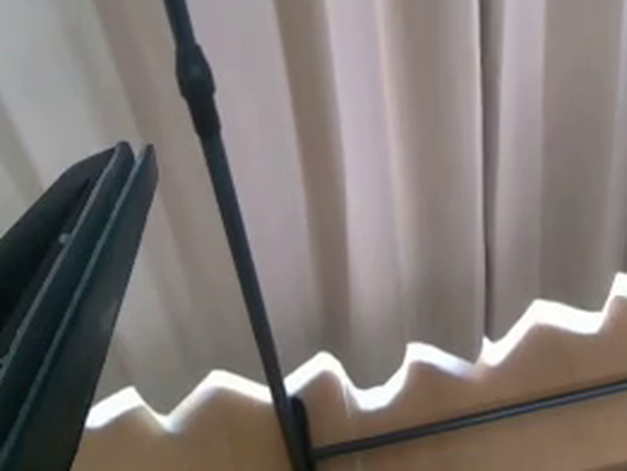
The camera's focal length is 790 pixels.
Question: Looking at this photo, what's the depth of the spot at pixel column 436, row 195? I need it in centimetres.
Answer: 121.5

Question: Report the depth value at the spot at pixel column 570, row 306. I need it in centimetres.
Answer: 147.5

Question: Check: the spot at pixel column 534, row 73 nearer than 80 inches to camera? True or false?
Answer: True.

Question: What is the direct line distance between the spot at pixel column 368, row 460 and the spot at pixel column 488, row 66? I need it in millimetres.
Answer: 713

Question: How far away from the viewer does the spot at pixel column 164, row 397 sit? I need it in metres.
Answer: 1.455

